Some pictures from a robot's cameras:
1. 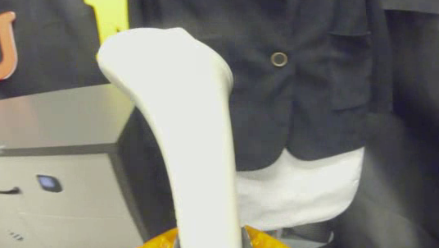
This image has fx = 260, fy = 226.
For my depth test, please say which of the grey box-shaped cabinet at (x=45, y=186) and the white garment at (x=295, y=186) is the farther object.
The white garment.

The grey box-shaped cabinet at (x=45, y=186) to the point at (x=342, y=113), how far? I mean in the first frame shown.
19.4 inches.

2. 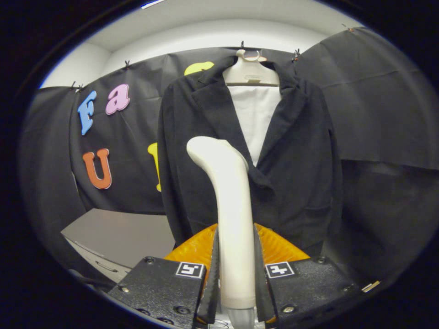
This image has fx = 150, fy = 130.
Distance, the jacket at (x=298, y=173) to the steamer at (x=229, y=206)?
8.7 inches.

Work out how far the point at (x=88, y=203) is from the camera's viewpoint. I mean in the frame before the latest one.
13.4 inches.

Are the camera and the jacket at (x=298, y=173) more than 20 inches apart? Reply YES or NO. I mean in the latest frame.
NO.

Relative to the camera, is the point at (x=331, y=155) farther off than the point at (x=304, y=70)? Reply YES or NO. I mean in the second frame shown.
NO.

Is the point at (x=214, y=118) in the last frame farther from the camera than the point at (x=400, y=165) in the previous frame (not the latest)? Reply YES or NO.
NO.

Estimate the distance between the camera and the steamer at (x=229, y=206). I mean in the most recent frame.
4.7 inches.

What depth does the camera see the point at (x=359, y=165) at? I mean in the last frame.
13.8 inches.

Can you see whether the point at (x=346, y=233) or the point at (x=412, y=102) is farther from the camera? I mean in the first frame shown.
The point at (x=346, y=233).

